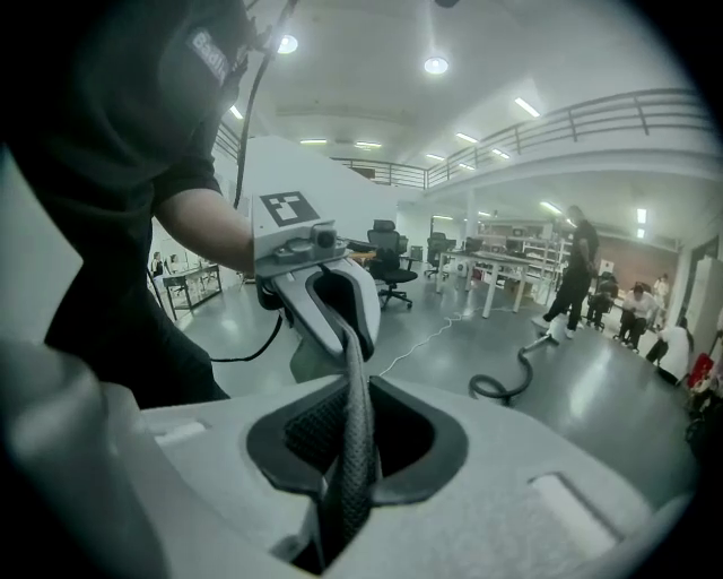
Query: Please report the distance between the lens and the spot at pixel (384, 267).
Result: 7.1 feet
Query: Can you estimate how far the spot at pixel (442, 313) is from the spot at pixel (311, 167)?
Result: 12.5 feet
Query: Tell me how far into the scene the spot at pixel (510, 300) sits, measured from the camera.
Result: 7.8 feet
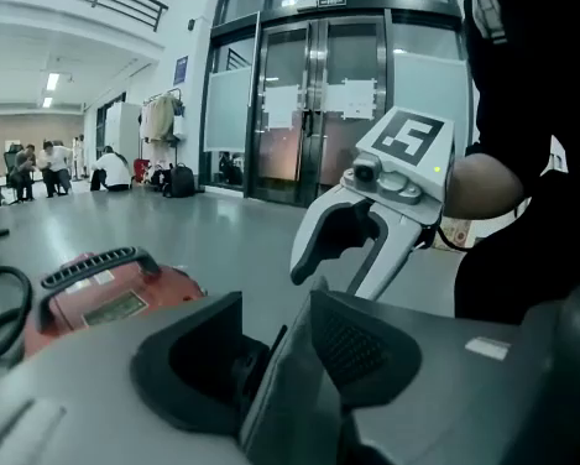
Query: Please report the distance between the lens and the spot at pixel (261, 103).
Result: 6.1 feet
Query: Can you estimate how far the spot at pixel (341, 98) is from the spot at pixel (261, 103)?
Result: 3.1 feet
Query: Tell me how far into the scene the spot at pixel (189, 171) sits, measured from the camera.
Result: 6.7 feet
